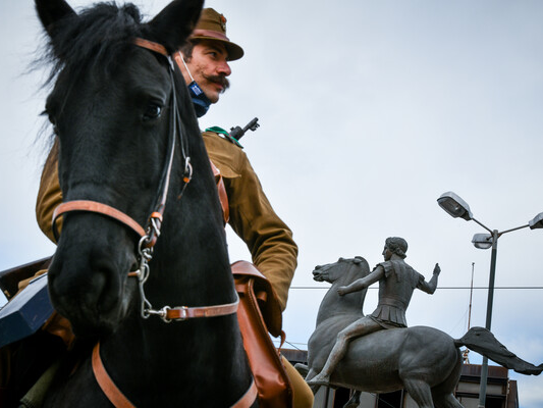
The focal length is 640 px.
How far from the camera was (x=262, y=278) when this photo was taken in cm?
268

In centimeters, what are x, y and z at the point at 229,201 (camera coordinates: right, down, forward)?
(-21, -1, 330)

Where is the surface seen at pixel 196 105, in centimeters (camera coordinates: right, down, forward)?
(-38, -49, 323)

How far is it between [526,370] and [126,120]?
10264 millimetres

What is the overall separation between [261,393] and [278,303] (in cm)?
44

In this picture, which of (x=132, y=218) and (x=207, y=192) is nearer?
(x=132, y=218)

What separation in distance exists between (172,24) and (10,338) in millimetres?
1179

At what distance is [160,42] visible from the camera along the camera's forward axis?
2109mm

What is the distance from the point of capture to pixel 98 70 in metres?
1.91

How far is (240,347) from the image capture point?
2.34 m

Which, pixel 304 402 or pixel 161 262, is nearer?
pixel 161 262

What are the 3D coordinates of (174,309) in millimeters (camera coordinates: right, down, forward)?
(-306, 333, 2022)

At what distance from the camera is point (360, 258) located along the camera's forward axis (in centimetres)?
1264

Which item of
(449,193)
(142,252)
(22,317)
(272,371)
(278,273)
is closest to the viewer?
(142,252)

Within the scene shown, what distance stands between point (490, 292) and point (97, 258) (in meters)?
14.5

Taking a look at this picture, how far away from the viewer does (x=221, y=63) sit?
11.0 feet

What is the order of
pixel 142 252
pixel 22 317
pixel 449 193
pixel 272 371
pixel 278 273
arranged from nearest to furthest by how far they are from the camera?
pixel 142 252 → pixel 22 317 → pixel 272 371 → pixel 278 273 → pixel 449 193

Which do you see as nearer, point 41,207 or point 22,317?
point 22,317

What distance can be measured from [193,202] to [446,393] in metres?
9.79

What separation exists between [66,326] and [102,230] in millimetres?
802

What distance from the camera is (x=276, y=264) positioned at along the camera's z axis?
308 cm

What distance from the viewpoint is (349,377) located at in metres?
10.9

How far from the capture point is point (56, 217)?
176 centimetres
